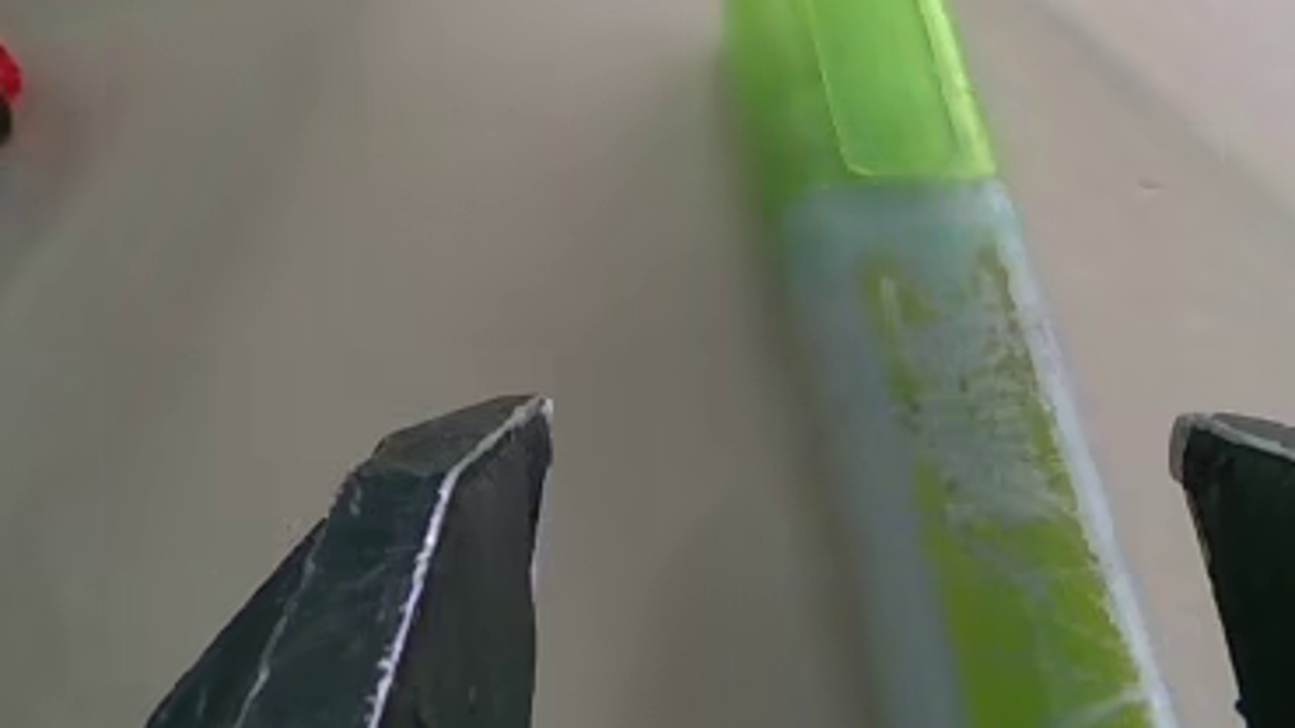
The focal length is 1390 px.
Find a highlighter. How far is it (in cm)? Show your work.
Location: (971, 505)
Endpoints: (838, 505), (1083, 448)
Size in pixels = sqrt((1083 - 838)^2 + (505 - 448)^2) = 252 px
True size: about 2.3 cm
Depth = focal length * true size / size in pixels = 1390 * 2.3 / 252 = 12.7 cm
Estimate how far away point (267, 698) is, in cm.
6.4
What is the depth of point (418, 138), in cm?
14.4
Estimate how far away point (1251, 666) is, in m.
0.094
